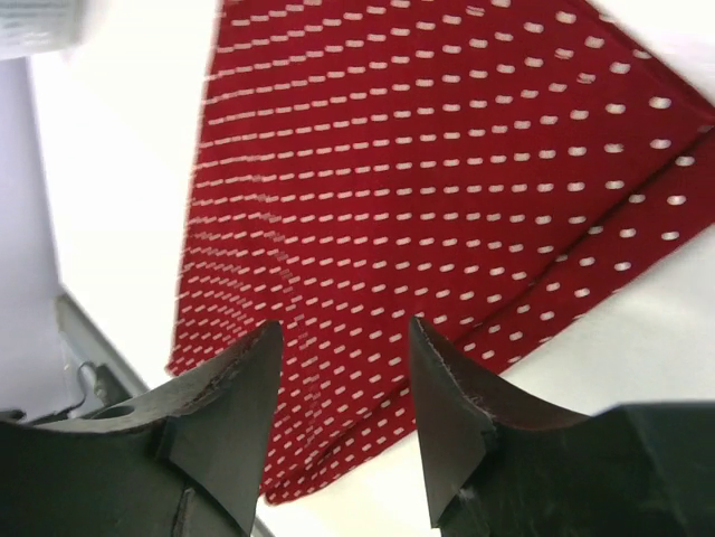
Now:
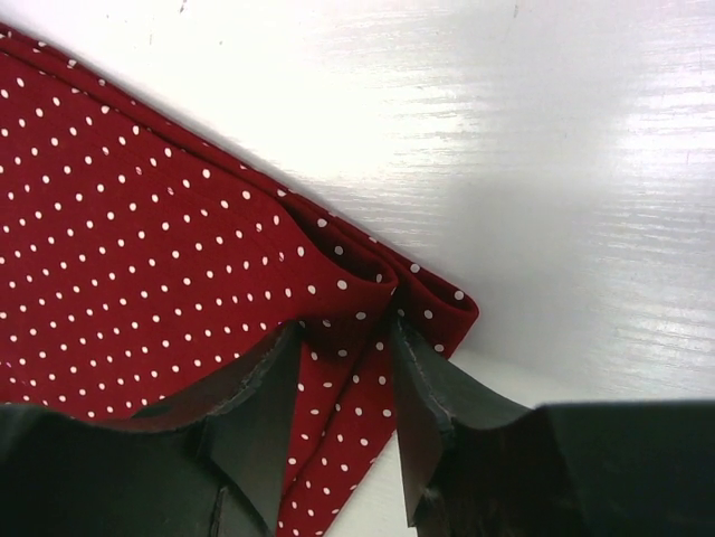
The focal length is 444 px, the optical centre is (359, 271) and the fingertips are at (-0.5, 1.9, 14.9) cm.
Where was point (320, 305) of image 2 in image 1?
[620, 127]
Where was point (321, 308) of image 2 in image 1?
[620, 130]
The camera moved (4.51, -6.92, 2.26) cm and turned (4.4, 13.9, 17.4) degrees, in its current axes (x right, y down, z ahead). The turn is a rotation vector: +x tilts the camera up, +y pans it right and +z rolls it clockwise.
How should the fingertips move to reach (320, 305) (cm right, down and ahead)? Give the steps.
Same point in image 1: (620, 127)
Lens distortion: small
With the camera's turn undone = (620, 127) rotated by (-4.4, -13.9, -17.4) degrees = (446, 127)
Parallax in y = 127 − 305 = -178 px
Pixels from centre = 127 − 271 = -144 px
Depth = (focal length × move down − pixels from centre × move ahead) / parallax = (444 × (-6.92) − (-144) × 2.26) / (-178) = (-3072.48 − (-325.44)) / (-178) = -2747.04 / (-178) = 15.4 cm
Right of the camera = (x − centre x) × depth / focal length = (320 − 359) × 15.4 / 444 = -1.4 cm
Down from the camera = (y − centre y) × depth / focal length = (305 − 271) × 15.4 / 444 = 1.2 cm
Offset = (right, down, depth) − fingertips = (-1.4, 1.2, 15.4) − (-0.5, 1.9, 14.9) = (-0.9, -0.7, 0.5) cm
Between the fingers? maybe
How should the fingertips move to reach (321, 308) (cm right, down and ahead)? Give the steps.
Same point in image 1: (620, 130)
Lens distortion: small
With the camera's turn undone = (620, 130) rotated by (-4.4, -13.9, -17.4) degrees = (447, 129)
Parallax in y = 129 − 308 = -179 px
Pixels from centre = 129 − 271 = -142 px
Depth = (focal length × move down − pixels from centre × move ahead) / parallax = (444 × (-6.92) − (-142) × 2.26) / (-179) = (-3072.48 − (-320.92)) / (-179) = -2751.56 / (-179) = 15.4 cm
Right of the camera = (x − centre x) × depth / focal length = (321 − 359) × 15.4 / 444 = -1.3 cm
Down from the camera = (y − centre y) × depth / focal length = (308 − 271) × 15.4 / 444 = 1.3 cm
Offset = (right, down, depth) − fingertips = (-1.3, 1.3, 15.4) − (-0.5, 1.9, 14.9) = (-0.8, -0.6, 0.5) cm
Between the fingers? maybe
